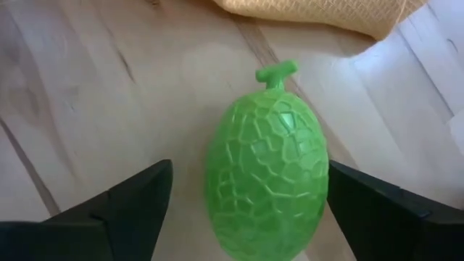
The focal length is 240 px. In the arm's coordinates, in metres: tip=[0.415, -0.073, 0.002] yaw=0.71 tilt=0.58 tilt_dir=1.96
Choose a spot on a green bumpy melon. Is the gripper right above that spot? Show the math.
Green bumpy melon: at (267, 170)
Going straight down, the gripper lands at: (253, 170)
Error right in the picture: about -0.005 m (as if seen from straight overhead; perspective puts the point's pixel right of the landing spot)
Error up in the picture: about -0.001 m
Picture right, in the arm's axes = (cos(yaw), sin(yaw)) = (cos(0.71), sin(0.71)) = (0.758, 0.652)
Picture up, in the arm's axes = (-sin(yaw), cos(yaw)) = (-0.652, 0.758)
Move = error right * picture right + error up * picture up = -0.005 * (0.758, 0.652) + (-0.001) * (-0.652, 0.758) = (-0.003, -0.004) m
New position = tip + move = (0.415, -0.073) + (-0.003, -0.004) = (0.412, -0.077) m
Length of the move = sqrt((-0.003)^2 + (-0.004)^2) = 0.005 m
Lined up (within 0.02 m)? 0.005 < 0.02, so yes
